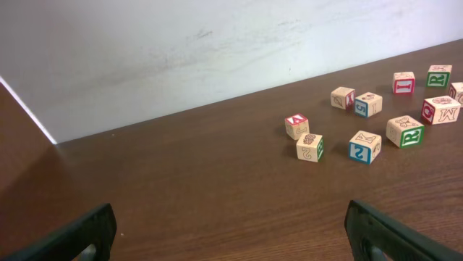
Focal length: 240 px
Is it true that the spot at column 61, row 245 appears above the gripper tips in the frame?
No.
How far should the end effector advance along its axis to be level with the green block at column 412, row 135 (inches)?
About 8.4in, forward only.
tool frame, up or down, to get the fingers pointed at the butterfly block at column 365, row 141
You'd move down.
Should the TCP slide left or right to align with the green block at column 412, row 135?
Hmm, right.
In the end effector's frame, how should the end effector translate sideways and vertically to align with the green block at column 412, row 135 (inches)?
It's 9.7in right and 2.9in down.
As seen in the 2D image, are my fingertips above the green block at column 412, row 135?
No.
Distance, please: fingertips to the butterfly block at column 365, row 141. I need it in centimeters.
28.4cm.
